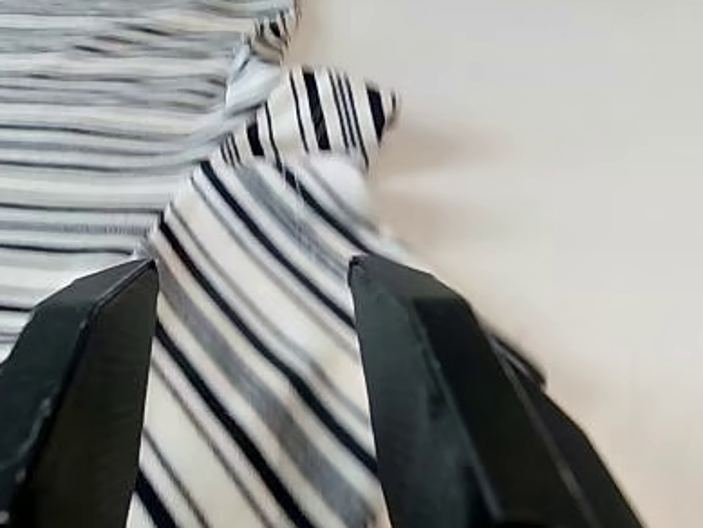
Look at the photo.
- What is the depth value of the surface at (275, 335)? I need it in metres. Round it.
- Somewhere near 0.13 metres.
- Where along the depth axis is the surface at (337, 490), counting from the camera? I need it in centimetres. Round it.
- Close to 11 centimetres.
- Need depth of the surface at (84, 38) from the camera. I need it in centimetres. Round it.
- Close to 22 centimetres.
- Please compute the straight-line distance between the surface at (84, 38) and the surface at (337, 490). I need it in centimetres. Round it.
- It's about 22 centimetres.
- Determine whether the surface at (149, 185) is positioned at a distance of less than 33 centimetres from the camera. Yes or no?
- Yes
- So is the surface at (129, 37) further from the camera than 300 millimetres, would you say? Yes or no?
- No
